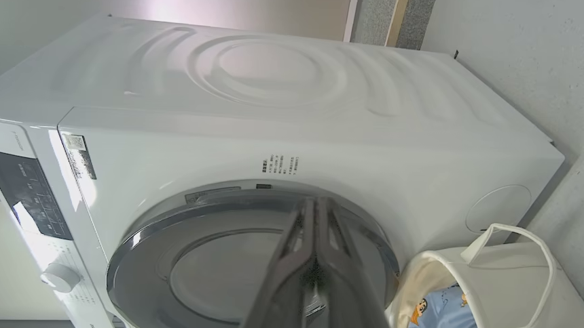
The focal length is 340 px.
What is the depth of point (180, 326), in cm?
63.3
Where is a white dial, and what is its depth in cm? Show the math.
Location: (61, 276)
Endpoints: (47, 267), (73, 287)
Apparent size = √((73 − 47)² + (287 − 267)²) = 33 px
Actual size ≈ 5.4 cm
Distance from the camera = focal length × actual size / apparent size = 340 × 5.4 / 33 = 55.6 cm
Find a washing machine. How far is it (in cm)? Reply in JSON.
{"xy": [157, 136], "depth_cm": 41.0}
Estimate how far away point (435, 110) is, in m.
0.567
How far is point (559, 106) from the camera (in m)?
0.555
